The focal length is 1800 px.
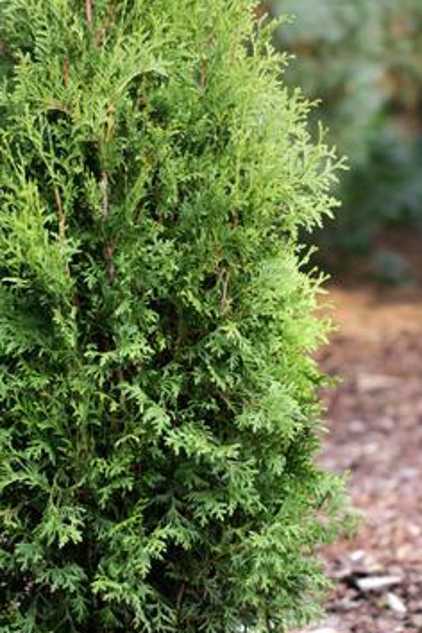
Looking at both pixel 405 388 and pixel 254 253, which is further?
pixel 405 388

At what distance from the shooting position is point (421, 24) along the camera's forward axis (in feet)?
26.4

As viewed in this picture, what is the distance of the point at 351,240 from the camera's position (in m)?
8.80

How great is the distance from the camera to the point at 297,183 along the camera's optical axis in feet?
10.8

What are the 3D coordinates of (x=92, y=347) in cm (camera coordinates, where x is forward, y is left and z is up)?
(317, 21, -5)

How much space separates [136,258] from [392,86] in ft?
16.7

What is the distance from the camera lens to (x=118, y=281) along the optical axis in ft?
10.4

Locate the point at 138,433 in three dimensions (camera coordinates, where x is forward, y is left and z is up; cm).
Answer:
(316, 13, -20)

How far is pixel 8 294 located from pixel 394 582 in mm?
1762

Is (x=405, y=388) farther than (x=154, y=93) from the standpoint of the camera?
Yes

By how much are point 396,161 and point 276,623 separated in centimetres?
661

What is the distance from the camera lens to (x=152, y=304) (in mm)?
3265

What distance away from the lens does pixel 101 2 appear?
3.22 m

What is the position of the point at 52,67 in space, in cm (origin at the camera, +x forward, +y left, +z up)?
(315, 28, 44)

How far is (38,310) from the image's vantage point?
10.6 ft

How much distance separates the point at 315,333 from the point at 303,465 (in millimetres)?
260

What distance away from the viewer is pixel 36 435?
126 inches

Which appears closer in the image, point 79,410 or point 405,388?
point 79,410

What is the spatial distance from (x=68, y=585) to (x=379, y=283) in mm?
5716

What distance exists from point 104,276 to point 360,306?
5.18 metres

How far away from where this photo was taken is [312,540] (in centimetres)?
341
